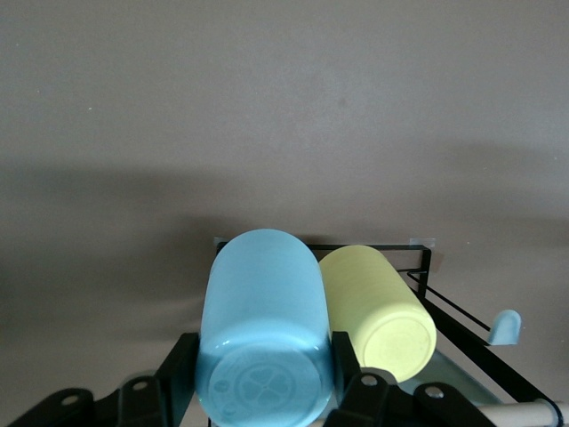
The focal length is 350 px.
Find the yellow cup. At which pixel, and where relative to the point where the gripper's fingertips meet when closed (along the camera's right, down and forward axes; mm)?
(377,307), offset (65, -8, 45)

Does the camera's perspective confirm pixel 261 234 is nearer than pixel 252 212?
Yes

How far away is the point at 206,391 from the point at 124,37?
28.9cm

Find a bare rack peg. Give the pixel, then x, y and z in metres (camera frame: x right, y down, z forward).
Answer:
[505, 327], at (0.163, 0.082, 0.255)

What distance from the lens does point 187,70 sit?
0.993ft

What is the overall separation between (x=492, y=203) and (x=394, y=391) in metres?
0.353

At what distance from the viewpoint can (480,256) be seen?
0.407 m

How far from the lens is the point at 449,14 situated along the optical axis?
335 millimetres

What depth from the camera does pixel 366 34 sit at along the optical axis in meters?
0.324

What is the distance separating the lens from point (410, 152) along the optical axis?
1.182ft

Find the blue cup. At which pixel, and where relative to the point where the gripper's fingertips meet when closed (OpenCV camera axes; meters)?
(262, 330), offset (0.001, -0.020, -0.037)

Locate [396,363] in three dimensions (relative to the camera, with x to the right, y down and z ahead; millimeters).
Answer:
(68, 91, 214)

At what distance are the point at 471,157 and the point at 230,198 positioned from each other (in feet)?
0.868

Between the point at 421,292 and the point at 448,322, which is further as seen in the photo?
the point at 421,292

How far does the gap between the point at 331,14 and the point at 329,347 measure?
0.297 meters

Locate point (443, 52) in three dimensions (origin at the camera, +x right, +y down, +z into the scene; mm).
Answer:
(156, -166, 342)

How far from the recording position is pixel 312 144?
1.111 ft

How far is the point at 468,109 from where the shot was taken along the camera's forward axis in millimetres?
362

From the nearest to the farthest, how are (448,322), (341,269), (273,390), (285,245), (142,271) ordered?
(273,390), (285,245), (341,269), (448,322), (142,271)

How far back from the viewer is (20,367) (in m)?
0.333
